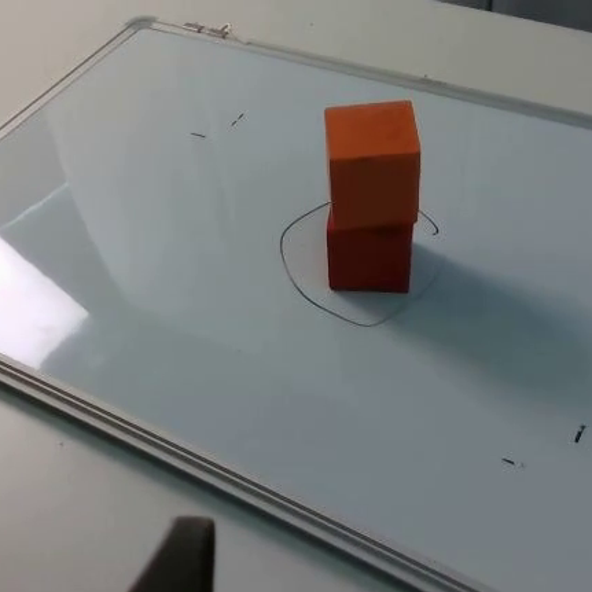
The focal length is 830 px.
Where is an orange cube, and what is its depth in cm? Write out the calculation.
Pixel: (372, 138)
Endpoints: (370, 104), (379, 227)
Size in pixels = √((379 − 370)² + (227 − 104)²) = 123 px
Physical size ≈ 6.9 cm
Depth = focal length × physical size / size in pixels = 830 × 6.9 / 123 = 46.6 cm
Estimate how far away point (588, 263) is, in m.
0.523
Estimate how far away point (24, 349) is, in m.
0.526
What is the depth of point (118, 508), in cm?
44.8
